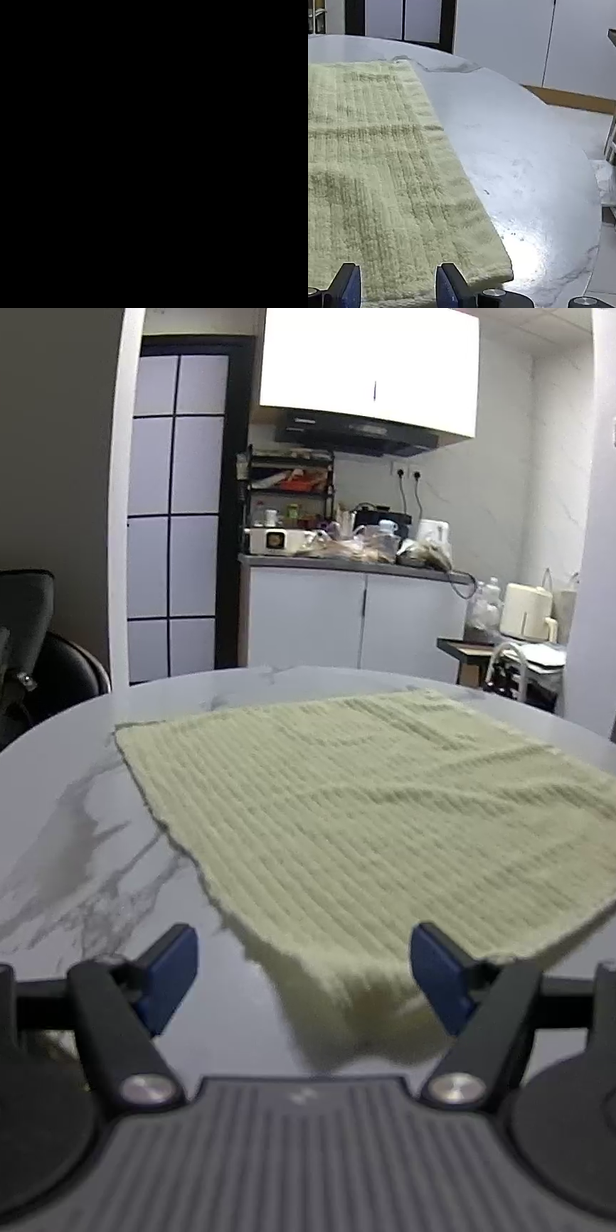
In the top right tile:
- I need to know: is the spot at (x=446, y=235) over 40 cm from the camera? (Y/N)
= N.
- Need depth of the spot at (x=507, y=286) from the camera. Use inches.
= 7.7
